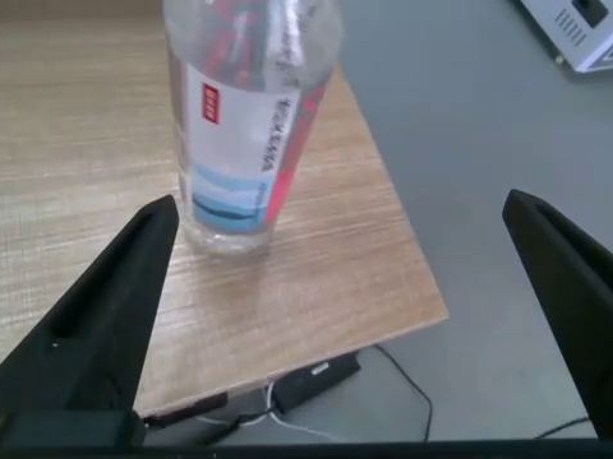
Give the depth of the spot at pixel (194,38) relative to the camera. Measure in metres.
0.130
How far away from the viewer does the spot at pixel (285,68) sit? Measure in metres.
0.134
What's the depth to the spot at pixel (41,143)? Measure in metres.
0.241
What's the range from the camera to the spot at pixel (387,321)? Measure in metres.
0.254
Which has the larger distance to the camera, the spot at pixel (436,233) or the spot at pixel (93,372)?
spot at pixel (436,233)
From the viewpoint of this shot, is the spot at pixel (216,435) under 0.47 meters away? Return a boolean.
false
